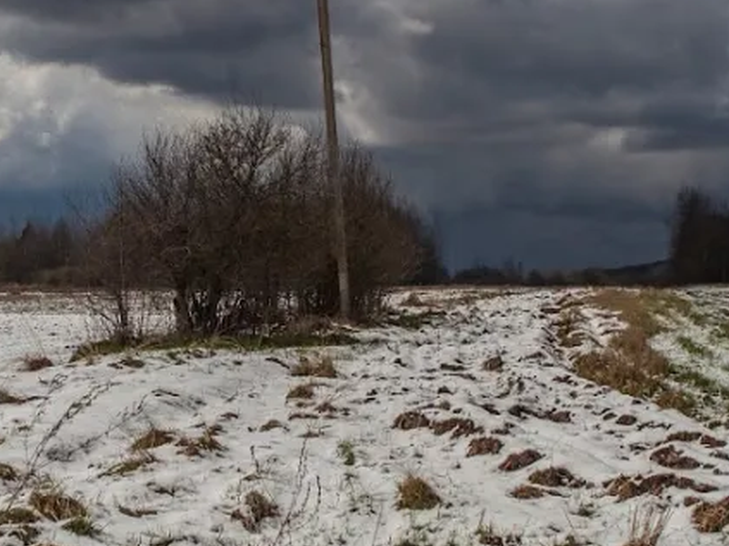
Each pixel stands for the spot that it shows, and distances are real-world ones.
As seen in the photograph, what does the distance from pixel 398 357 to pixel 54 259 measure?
9.48 m

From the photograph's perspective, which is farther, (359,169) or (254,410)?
(359,169)

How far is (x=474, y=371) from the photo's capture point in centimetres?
1758

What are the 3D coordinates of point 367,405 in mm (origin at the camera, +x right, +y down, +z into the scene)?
(13, 1600, 13237)

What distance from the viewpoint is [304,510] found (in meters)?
8.23

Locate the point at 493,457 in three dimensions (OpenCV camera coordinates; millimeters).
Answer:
(1114, 1638, 9870)

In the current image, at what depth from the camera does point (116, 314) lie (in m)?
22.2

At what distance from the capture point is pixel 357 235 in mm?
31052

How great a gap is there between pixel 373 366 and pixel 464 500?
937cm

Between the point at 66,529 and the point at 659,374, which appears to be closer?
the point at 66,529

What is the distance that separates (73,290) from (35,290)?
146ft

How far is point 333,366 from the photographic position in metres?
17.3

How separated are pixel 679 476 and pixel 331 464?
2.88m

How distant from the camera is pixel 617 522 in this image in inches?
310

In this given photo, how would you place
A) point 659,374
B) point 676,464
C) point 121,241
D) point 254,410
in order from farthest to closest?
point 121,241, point 659,374, point 254,410, point 676,464

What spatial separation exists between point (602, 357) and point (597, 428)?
27.4 feet

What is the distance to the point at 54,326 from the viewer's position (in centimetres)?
3164

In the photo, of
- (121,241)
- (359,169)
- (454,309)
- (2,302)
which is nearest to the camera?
(121,241)

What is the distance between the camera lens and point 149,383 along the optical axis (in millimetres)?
13524

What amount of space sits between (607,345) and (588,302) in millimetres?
26833

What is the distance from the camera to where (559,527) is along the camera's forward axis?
25.3ft

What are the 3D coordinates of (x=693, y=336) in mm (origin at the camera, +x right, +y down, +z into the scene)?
(7992, 1609, 28209)

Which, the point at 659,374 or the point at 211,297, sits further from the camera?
the point at 211,297
